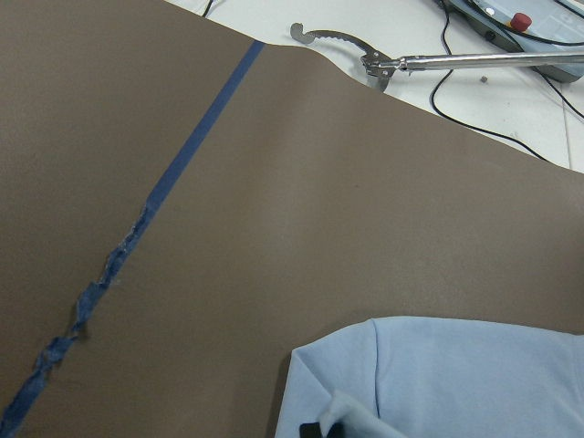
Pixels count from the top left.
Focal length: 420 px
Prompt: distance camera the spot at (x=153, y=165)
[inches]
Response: 11.1

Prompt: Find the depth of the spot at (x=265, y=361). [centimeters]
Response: 23.1

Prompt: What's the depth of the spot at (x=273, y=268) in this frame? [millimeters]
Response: 262

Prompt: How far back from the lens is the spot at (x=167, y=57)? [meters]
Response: 0.340

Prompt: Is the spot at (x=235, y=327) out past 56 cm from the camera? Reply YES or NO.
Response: NO

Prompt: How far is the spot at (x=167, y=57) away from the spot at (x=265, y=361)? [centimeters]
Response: 25.0

